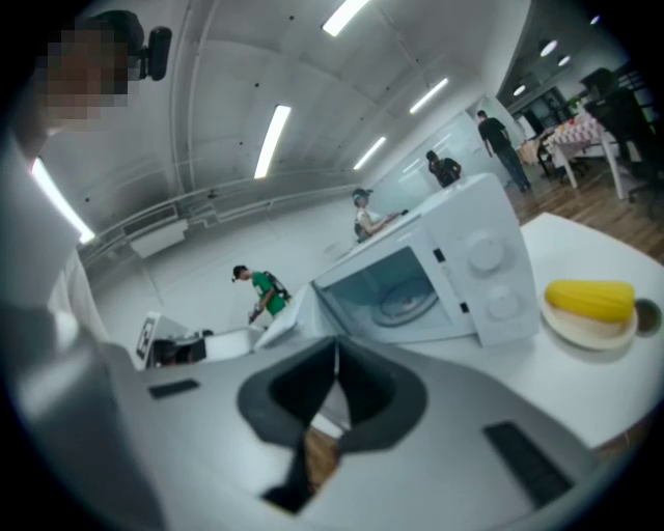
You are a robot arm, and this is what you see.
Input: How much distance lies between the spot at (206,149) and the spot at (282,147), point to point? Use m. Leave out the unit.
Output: 1.73
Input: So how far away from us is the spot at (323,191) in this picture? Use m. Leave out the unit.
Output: 4.22
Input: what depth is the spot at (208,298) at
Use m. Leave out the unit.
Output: 2.34
